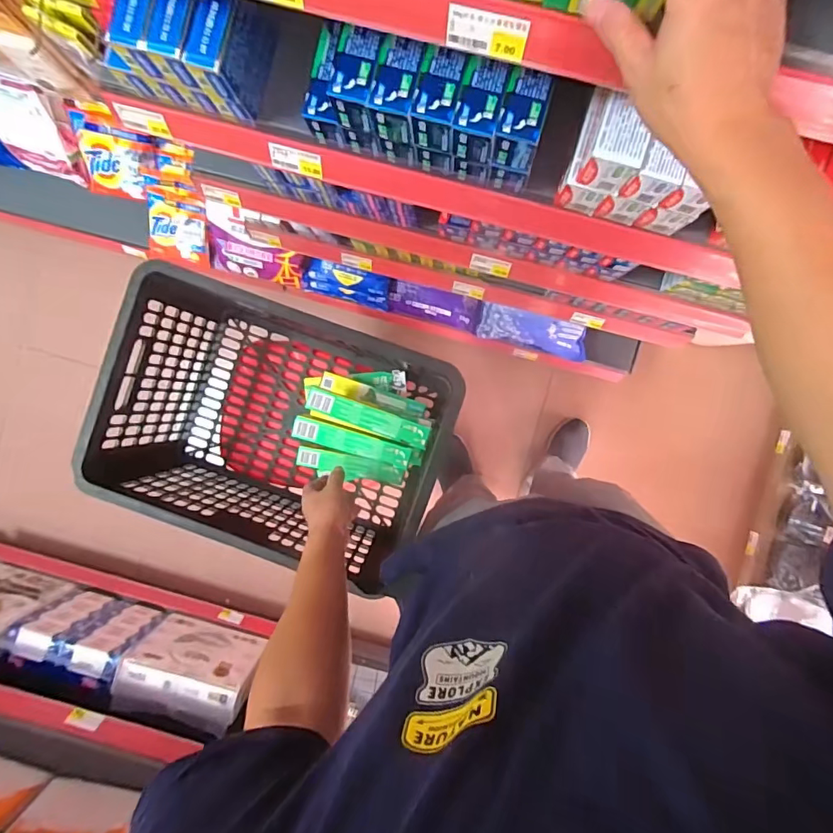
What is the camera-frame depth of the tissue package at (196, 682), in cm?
110.0
